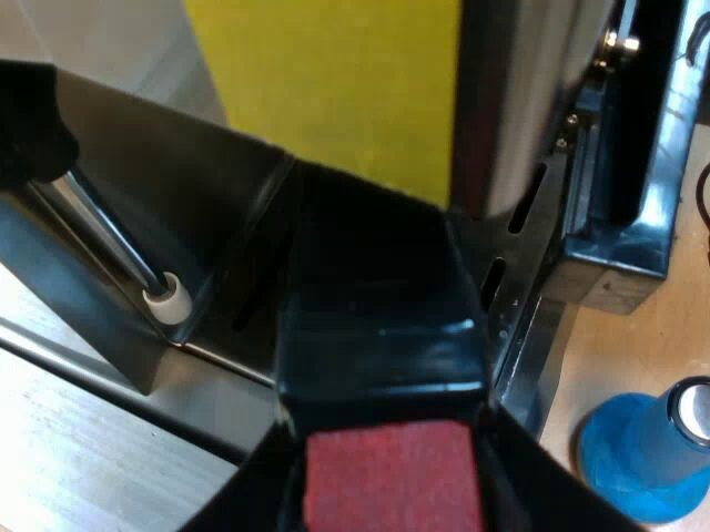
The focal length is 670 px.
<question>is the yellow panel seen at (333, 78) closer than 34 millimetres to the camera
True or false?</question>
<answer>false</answer>
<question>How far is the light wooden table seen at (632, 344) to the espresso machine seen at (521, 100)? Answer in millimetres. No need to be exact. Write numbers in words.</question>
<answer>two hundred seventy millimetres</answer>
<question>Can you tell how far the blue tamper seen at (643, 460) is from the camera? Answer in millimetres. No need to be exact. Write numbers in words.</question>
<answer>two hundred forty-one millimetres</answer>
